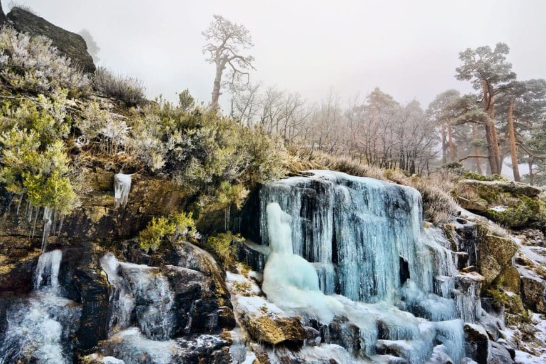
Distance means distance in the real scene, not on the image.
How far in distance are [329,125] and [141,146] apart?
60.8 feet

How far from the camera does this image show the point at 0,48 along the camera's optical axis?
593cm

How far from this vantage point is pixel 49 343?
133 inches

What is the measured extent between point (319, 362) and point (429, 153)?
21.1 m

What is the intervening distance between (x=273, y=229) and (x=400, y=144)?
570 inches

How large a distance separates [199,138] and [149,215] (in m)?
1.92

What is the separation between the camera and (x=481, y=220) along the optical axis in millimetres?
11653

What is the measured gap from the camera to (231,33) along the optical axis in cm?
1917

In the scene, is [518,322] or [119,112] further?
[518,322]

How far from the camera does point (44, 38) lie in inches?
311

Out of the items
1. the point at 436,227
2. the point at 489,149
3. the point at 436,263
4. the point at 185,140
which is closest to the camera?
the point at 185,140

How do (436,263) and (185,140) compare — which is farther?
(436,263)

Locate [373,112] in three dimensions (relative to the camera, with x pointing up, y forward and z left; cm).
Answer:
(677, 2775, -980)

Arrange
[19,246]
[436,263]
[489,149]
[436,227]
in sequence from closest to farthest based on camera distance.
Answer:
[19,246]
[436,263]
[436,227]
[489,149]

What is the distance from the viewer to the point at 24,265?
148 inches

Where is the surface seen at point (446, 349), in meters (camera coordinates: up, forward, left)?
(-3.81, 6.34, -3.93)

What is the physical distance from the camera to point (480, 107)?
19.6 m

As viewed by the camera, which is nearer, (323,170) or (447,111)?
(323,170)

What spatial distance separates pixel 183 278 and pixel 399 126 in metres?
19.9

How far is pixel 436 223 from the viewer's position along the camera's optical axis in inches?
384

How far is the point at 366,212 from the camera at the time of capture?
8.32 m

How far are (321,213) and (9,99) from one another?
23.3ft

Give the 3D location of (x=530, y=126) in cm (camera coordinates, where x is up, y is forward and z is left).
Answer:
(402, 2091, -1876)
